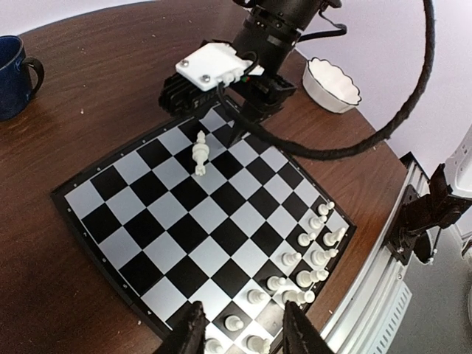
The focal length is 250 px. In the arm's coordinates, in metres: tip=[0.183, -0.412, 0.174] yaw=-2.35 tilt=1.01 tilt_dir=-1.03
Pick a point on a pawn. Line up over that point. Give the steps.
Pawn: at (289, 258)
Spot straight below the gripper: (185, 313)
Gap right in the image ≈ 0.105 m
Gap up in the image ≈ 0.062 m
Image right, in the arm's axes = (cos(yaw), sin(yaw)) = (cos(-2.35), sin(-2.35)) = (-0.703, -0.711)
Image up, in the arm's axes = (-sin(yaw), cos(yaw)) = (0.711, -0.703)
Move = gap right * image right + gap up * image up = 0.105 * (-0.703, -0.711) + 0.062 * (0.711, -0.703) = (-0.030, -0.118) m
New position = tip + move = (0.183, -0.412) + (-0.030, -0.118) = (0.153, -0.530) m
Length of the move = sqrt((-0.030)^2 + (-0.118)^2) = 0.122 m
Already lined up (within 0.02 m)? 0.122 >= 0.02, so no
